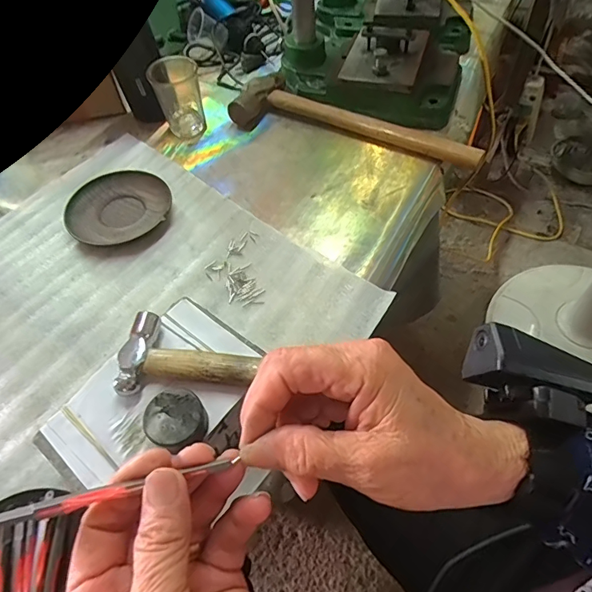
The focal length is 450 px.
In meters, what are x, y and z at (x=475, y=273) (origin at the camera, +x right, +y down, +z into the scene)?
(0.458, -0.058, 1.141)

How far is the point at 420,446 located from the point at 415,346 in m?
0.877

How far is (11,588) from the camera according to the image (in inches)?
11.24

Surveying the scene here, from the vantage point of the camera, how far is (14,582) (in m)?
0.287

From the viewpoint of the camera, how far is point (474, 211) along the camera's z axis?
1300mm

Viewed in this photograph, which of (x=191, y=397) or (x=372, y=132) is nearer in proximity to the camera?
(x=191, y=397)

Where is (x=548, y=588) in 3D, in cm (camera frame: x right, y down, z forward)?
(15.1, 17.5, 26.8)

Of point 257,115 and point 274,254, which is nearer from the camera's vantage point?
point 274,254

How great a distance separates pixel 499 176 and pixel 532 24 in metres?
0.398

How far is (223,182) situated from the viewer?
53.5cm

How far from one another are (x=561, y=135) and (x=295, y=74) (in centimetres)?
119.8

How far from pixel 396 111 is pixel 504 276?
705 millimetres

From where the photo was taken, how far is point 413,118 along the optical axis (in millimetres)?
596

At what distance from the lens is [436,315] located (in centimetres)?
105.2

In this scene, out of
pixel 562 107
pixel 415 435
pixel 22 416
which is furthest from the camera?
pixel 562 107

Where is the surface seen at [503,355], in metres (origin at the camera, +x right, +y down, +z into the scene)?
(0.102, 0.029, 0.220)

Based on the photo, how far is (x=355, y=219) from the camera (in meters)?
0.488

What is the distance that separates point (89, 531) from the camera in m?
0.192

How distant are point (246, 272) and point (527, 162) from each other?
128.1 cm

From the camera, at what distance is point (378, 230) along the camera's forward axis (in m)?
0.474

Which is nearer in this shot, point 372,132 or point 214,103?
point 372,132

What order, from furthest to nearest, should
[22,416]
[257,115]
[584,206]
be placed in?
[584,206], [257,115], [22,416]

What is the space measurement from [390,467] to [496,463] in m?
0.052
